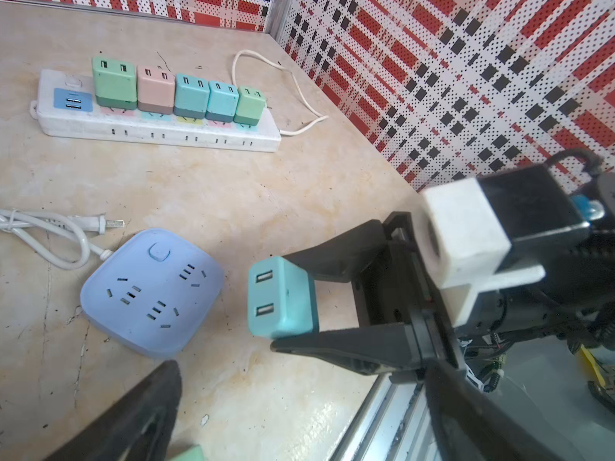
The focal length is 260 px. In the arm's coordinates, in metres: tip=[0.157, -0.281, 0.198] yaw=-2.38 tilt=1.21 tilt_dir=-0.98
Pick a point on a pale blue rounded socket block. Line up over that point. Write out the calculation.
Pale blue rounded socket block: at (283, 306)
Spot straight below the gripper: (212, 424)
Error right in the image ≈ 0.002 m
Error up in the image ≈ 0.037 m
Image right, in the arm's axes = (cos(yaw), sin(yaw)) = (cos(-2.38), sin(-2.38)) = (-0.724, -0.690)
Image up, in the arm's axes = (-sin(yaw), cos(yaw)) = (0.690, -0.724)
Move = error right × image right + error up × image up = 0.002 × (-0.724, -0.690) + 0.037 × (0.690, -0.724) = (0.024, -0.028) m
New position = tip + move = (0.157, -0.281) + (0.024, -0.028) = (0.181, -0.309) m
Distance to move = √(0.024² + (-0.028)²) = 0.037 m
Lined up before moving (within 0.02 m)? 0.037 ≥ 0.02, so no
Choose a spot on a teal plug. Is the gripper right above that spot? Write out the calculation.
Teal plug: at (191, 90)
Spot straight below the gripper: (212, 424)
Error right in the image ≈ -0.112 m
Error up in the image ≈ 0.322 m
Image right, in the arm's axes = (cos(yaw), sin(yaw)) = (cos(-2.38), sin(-2.38)) = (-0.724, -0.690)
Image up, in the arm's axes = (-sin(yaw), cos(yaw)) = (0.690, -0.724)
Move = error right × image right + error up × image up = -0.112 × (-0.724, -0.690) + 0.322 × (0.690, -0.724) = (0.303, -0.156) m
New position = tip + move = (0.157, -0.281) + (0.303, -0.156) = (0.460, -0.437) m
Distance to move = √(0.303² + (-0.156)²) = 0.341 m
Lined up (within 0.02 m)? 0.341 ≥ 0.02, so no
